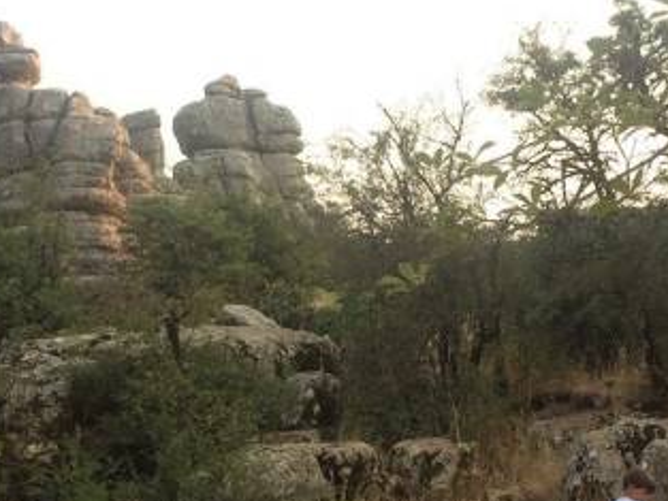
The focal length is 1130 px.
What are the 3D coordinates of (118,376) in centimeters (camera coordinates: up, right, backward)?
(-161, -276, -1428)

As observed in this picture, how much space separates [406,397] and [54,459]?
5693 millimetres

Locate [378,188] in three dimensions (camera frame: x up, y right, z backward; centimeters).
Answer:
(115, 82, -2131)

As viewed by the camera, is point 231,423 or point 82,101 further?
point 82,101

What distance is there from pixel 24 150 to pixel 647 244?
26.5m

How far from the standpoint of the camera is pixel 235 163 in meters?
43.5

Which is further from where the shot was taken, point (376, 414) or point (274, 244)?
point (274, 244)

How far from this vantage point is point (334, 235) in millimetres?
21973

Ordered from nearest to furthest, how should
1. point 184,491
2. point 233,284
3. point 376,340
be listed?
point 184,491 → point 376,340 → point 233,284

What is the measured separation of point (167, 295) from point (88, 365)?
5.01m

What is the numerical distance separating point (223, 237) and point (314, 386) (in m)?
8.20

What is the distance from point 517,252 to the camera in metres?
18.5

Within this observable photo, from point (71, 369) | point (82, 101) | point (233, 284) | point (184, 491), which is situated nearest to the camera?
point (184, 491)

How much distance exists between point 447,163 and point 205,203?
23586mm

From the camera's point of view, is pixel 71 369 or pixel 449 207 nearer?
pixel 449 207

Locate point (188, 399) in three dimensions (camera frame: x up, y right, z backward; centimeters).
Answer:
(-182, -177, -1366)

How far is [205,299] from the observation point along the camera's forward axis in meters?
17.1

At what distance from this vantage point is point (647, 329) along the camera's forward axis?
51.7ft

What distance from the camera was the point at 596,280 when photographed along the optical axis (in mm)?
16724

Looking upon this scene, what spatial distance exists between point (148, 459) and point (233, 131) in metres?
33.1

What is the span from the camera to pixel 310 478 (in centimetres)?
1258

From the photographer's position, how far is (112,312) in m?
16.7

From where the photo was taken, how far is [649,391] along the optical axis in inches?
633
